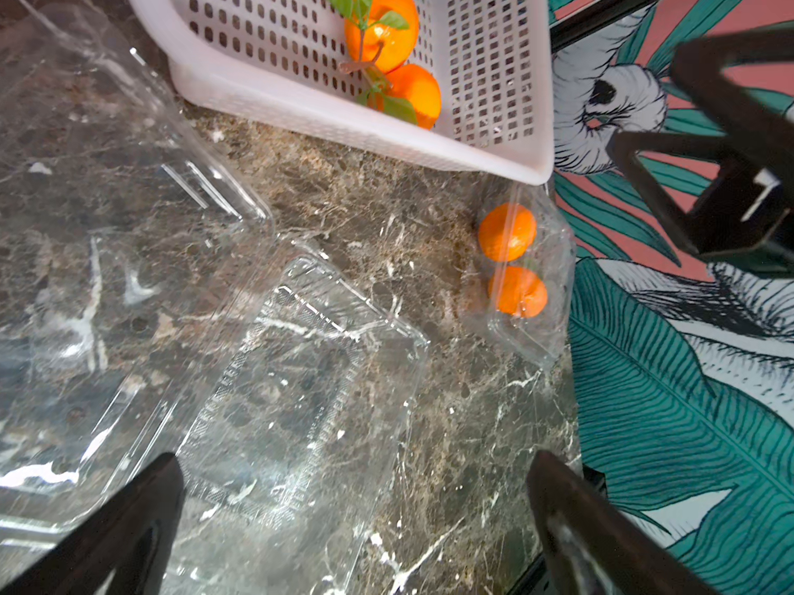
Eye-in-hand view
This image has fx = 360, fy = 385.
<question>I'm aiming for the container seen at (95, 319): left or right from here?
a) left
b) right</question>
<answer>a</answer>
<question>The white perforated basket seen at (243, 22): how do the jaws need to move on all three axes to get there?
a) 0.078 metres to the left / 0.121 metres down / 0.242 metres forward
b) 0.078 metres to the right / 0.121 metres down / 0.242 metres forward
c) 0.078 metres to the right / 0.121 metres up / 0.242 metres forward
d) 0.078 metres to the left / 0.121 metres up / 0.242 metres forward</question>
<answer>d</answer>
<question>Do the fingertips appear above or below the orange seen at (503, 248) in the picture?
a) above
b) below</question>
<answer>b</answer>
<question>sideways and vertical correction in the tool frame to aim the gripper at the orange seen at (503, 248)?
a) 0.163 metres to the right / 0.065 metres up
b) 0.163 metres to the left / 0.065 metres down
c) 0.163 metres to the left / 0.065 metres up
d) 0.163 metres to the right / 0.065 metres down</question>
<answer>d</answer>
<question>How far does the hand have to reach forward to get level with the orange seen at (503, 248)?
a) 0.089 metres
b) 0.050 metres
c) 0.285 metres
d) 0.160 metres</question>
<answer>c</answer>
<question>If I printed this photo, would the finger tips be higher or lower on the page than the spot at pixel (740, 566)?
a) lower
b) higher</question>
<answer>b</answer>
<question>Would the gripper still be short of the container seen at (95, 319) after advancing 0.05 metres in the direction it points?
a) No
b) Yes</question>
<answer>b</answer>
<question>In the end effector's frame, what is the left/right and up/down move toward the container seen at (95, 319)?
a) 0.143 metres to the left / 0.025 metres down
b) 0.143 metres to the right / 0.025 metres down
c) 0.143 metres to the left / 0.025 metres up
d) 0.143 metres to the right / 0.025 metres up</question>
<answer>a</answer>
